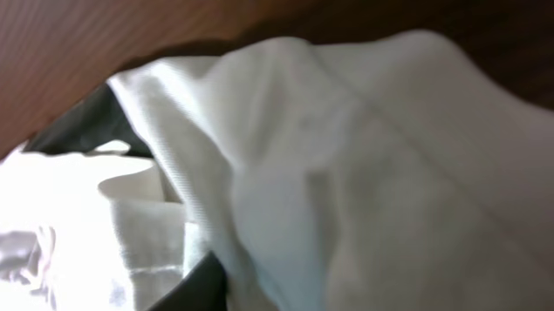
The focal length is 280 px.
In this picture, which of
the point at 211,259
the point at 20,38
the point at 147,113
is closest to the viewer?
the point at 211,259

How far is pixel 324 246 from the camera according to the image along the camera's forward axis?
0.079 meters

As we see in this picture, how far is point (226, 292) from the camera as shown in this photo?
78 mm

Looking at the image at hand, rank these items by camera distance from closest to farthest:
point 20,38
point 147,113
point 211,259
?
point 211,259
point 147,113
point 20,38

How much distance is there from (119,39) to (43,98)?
66 mm

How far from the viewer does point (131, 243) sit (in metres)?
0.124

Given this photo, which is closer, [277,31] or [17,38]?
[277,31]

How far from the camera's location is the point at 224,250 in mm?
81

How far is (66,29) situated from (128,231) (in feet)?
0.279

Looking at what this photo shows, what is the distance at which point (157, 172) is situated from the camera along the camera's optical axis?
4.52 inches

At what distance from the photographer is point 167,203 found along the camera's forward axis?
0.114 m

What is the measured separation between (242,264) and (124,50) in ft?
0.269

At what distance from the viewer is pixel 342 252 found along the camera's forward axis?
7.8 centimetres

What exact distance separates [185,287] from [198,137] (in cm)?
4.7

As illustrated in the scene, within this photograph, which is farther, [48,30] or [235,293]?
[48,30]

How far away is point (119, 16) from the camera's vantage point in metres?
0.093

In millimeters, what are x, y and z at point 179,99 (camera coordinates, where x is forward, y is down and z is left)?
(91, -18, 32)

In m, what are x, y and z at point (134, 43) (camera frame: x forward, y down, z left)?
(0.094, -0.038, 0.048)

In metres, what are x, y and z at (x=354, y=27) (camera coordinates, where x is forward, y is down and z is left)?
(0.068, -0.031, -0.019)

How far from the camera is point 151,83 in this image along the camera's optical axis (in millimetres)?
95

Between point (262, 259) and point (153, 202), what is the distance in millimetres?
60

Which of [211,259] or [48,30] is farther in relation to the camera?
[48,30]
